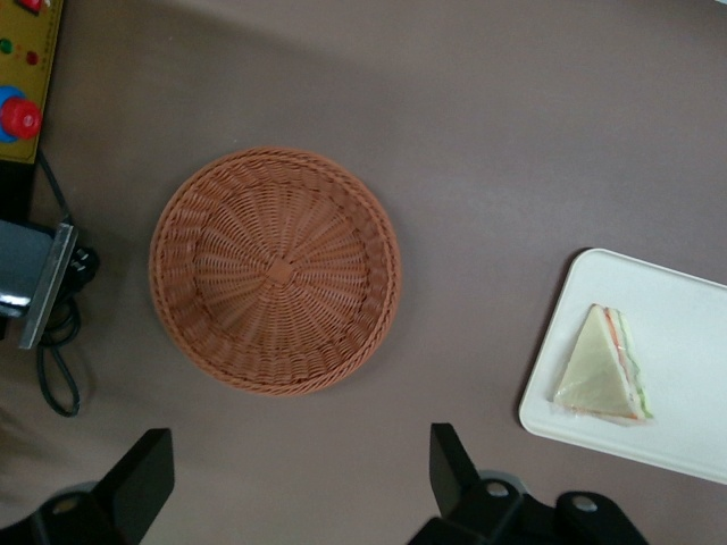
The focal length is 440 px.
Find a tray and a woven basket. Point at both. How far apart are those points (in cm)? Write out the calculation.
Tray: at (675, 311), depth ~ 58.7 cm
Woven basket: at (276, 263), depth ~ 55.3 cm
Difference across the image ~ 53.0 cm
Depth difference = 58.7 - 55.3 = 3.4 cm
Straight-line distance = sqrt(difference across the image**2 + depth difference**2) = sqrt(53.0**2 + 3.4**2) = 53.1 cm
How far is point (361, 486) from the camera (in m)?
0.617
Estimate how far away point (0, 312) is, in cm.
50.2
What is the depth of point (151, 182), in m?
0.548
